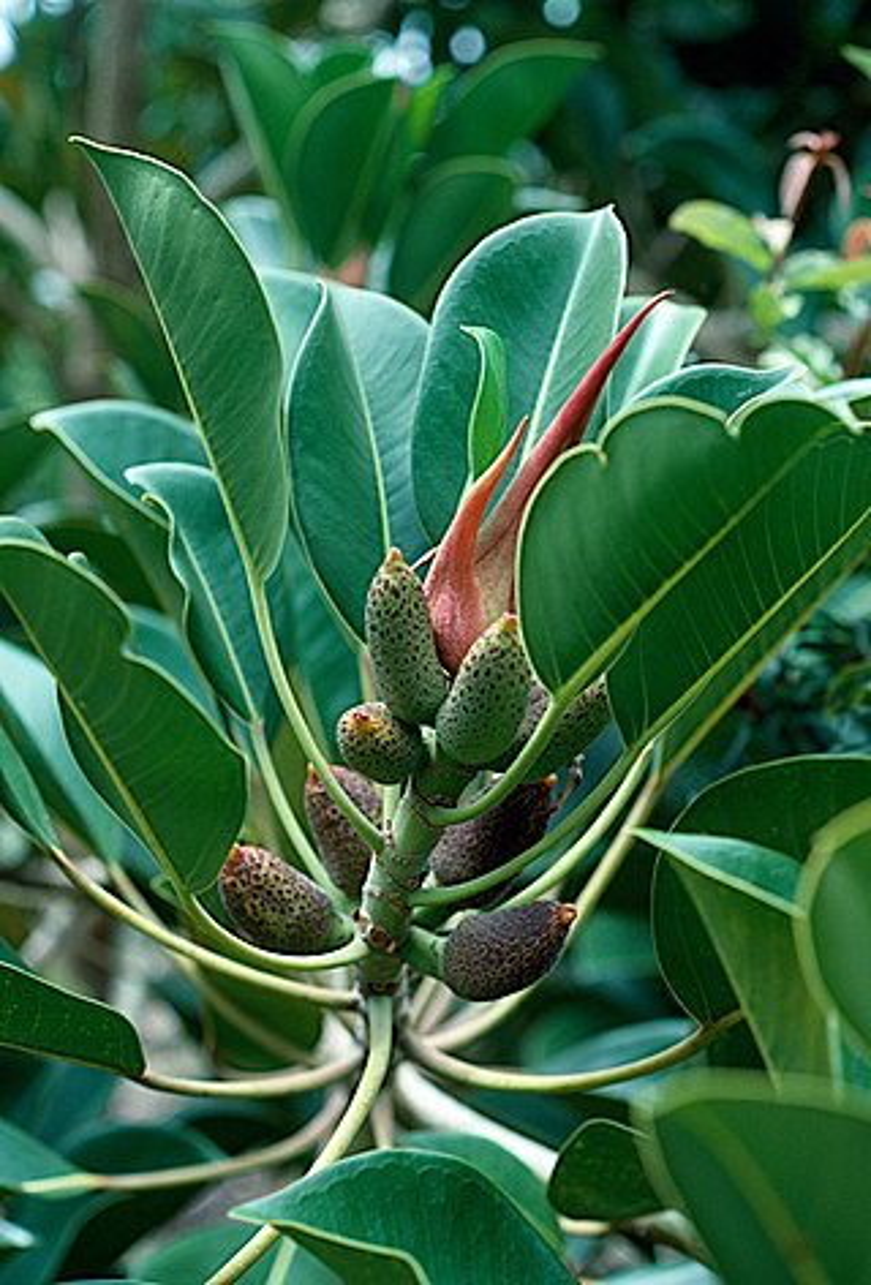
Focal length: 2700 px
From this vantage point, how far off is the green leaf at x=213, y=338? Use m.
0.486
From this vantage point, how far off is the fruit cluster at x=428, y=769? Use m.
0.478
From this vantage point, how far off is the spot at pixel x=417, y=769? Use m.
0.480
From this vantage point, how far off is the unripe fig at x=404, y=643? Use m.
0.462
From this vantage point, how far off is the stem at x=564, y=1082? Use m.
0.513
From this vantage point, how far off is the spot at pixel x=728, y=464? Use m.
0.411
